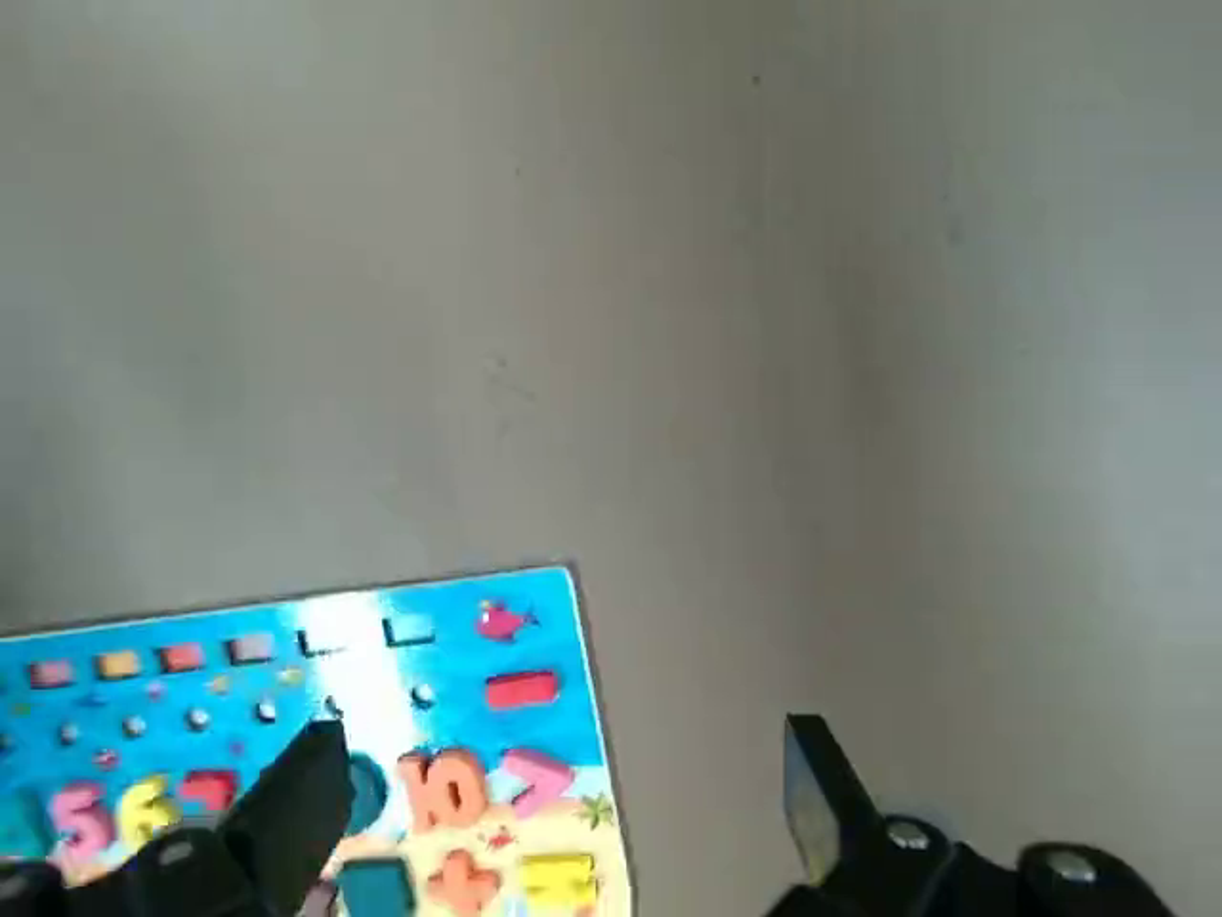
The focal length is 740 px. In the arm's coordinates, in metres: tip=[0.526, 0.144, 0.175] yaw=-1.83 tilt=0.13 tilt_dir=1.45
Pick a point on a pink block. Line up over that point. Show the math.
Pink block: pixel (545, 774)
Where the gripper would land: (646, 535)
Gap right in the picture ≈ -0.045 m
Gap up in the picture ≈ -0.110 m
Picture right, in the arm's axes = (cos(yaw), sin(yaw)) = (cos(-1.83), sin(-1.83)) = (-0.256, -0.967)
Picture up, in the arm's axes = (-sin(yaw), cos(yaw)) = (0.967, -0.256)
Move = gap right · picture right + gap up · picture up = -0.045 · (-0.256, -0.967) + (-0.110) · (0.967, -0.256) = (-0.095, 0.072) m
Target = tip + move = (0.526, 0.144) + (-0.095, 0.072) = (0.431, 0.216) m
Distance to move = √((-0.095)² + 0.072²) = 0.119 m
Already lined up (within 0.02 m)? 0.119 ≥ 0.02, so no
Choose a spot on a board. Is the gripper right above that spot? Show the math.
Board: pixel (138, 725)
Where the gripper would land: (646, 535)
Gap right in the picture ≈ -0.255 m
Gap up in the picture ≈ -0.104 m
Picture right, in the arm's axes = (cos(yaw), sin(yaw)) = (cos(-1.83), sin(-1.83)) = (-0.256, -0.967)
Picture up, in the arm's axes = (-sin(yaw), cos(yaw)) = (0.967, -0.256)
Move = gap right · picture right + gap up · picture up = -0.255 · (-0.256, -0.967) + (-0.104) · (0.967, -0.256) = (-0.035, 0.273) m
Target = tip + move = (0.526, 0.144) + (-0.035, 0.273) = (0.491, 0.417) m
Distance to move = √((-0.035)² + 0.273²) = 0.275 m
Lined up (within 0.02 m)? 0.275 ≥ 0.02, so no
